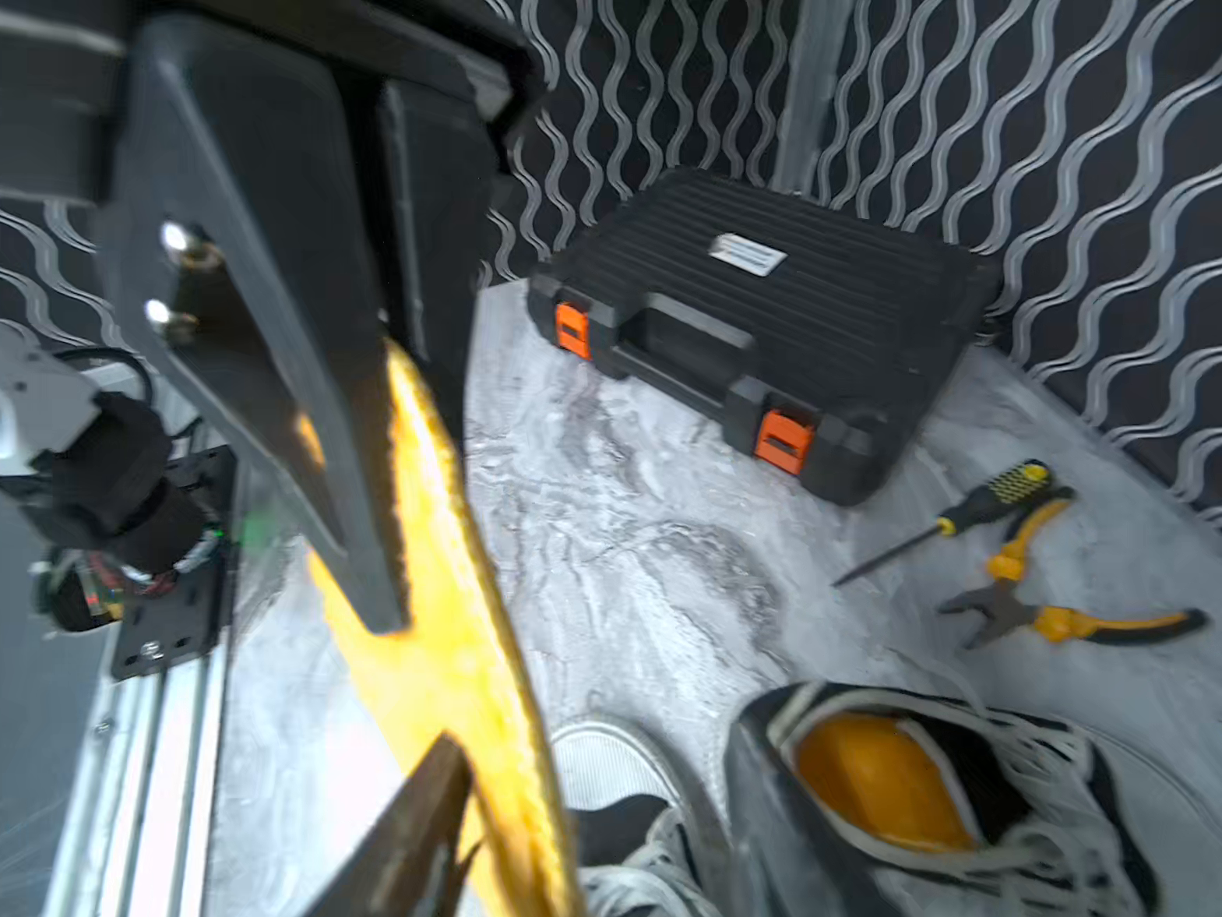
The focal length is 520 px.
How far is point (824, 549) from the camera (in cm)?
40.3
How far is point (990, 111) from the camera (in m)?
0.489
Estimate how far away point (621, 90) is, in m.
0.615
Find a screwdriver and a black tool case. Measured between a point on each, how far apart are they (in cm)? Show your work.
Screwdriver: pixel (953, 523), depth ≈ 39.6 cm
Black tool case: pixel (760, 324), depth ≈ 45.2 cm
Difference in the image plane ≈ 20.1 cm
Depth difference = 45.2 - 39.6 = 5.6 cm
Total distance = √(difference in the image plane² + depth difference²) = √(20.1² + 5.6²) = 20.9 cm
